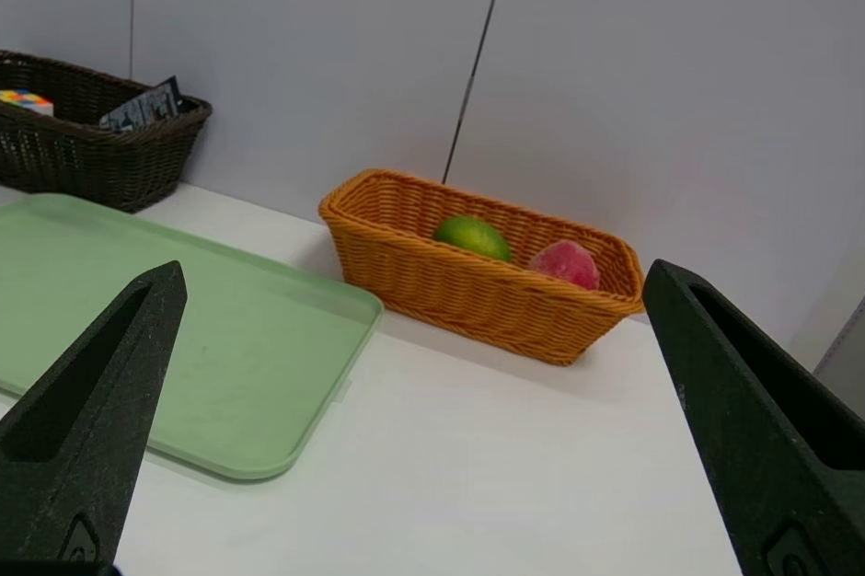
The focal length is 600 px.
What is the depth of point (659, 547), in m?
0.364
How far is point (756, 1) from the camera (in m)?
0.513
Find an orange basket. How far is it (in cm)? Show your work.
Location: (477, 295)
Opposite edges: (325, 221), (630, 313)
Size in the image = √((630 - 325)² + (313 - 221)²) = 319 px
Real size ≈ 25.7 cm
Depth = focal length × real size / size in the image = 600 × 25.7 / 319 = 48.3 cm
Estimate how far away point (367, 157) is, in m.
0.677
